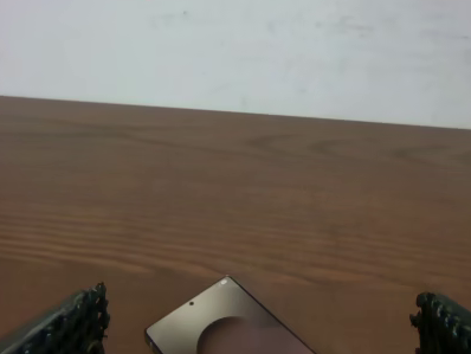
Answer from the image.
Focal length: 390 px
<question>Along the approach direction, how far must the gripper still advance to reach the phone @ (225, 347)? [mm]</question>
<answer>109</answer>
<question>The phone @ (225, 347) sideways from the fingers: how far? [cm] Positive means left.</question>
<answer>3.0</answer>
